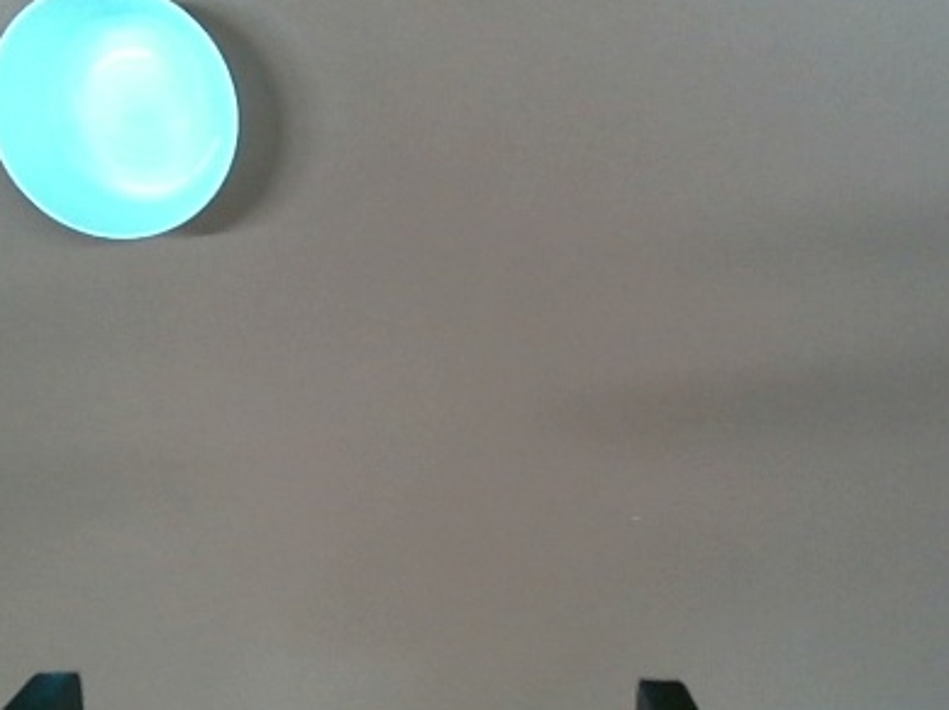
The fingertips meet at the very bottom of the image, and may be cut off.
What left-right and up-down translation of the end effector aligns it with the light blue bowl at x=113, y=106, leaving depth alone? (in m)
Left 0.15 m, up 0.15 m
What's the camera's distance to the light blue bowl at x=113, y=106? (in m)
0.48 m
